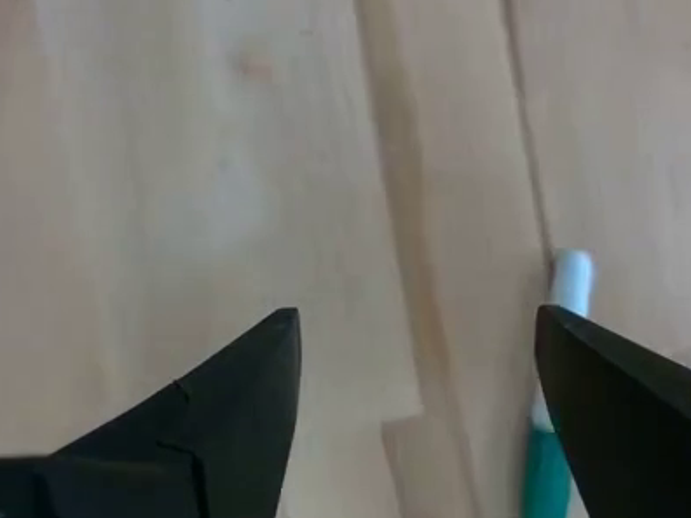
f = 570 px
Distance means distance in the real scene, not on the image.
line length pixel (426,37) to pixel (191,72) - 7 cm
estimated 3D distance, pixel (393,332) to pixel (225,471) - 10 cm
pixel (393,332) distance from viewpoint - 16 cm
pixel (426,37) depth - 16 cm
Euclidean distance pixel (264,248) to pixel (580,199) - 9 cm
